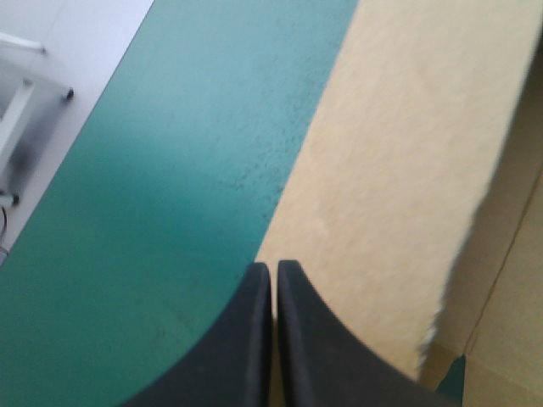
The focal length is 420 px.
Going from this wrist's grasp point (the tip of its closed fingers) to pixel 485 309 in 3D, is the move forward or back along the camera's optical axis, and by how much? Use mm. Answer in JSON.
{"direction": "forward", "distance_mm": 215}

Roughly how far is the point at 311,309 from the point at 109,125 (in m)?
0.534

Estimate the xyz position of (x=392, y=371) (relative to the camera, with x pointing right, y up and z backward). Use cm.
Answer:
(2.0, -3.0, -6.7)

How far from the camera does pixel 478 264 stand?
0.343 metres

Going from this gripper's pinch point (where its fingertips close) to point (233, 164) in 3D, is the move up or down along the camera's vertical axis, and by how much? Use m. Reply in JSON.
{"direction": "up", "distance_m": 0.052}

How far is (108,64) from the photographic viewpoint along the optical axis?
1612 millimetres

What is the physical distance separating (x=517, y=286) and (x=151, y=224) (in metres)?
0.373

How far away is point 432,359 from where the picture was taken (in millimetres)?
342

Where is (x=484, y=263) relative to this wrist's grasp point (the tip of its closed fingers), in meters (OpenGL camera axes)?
(0.173, -0.034, -0.221)

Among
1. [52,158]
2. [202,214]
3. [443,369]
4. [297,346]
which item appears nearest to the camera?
[297,346]

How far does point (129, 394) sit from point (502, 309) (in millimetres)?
379

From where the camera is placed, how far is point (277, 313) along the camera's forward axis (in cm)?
10.8

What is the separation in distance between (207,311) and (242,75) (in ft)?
0.873

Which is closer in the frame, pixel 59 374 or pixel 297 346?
pixel 297 346

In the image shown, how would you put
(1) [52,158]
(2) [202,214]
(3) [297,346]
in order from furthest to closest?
(1) [52,158] → (2) [202,214] → (3) [297,346]

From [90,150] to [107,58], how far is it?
1.199m

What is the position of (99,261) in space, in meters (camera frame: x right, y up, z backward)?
(-0.206, -0.097, -0.517)

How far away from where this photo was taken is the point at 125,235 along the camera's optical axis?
509mm

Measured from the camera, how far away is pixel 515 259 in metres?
0.332

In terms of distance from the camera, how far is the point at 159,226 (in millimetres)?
491

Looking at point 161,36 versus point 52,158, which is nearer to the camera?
point 161,36

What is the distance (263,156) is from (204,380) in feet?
1.286

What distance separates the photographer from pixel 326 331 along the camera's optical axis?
0.264ft

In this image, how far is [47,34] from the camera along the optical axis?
1.817 metres

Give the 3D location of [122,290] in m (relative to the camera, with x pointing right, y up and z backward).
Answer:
(-0.170, -0.126, -0.493)

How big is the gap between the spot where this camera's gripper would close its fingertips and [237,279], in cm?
32.3

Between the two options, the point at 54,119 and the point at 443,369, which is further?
the point at 54,119
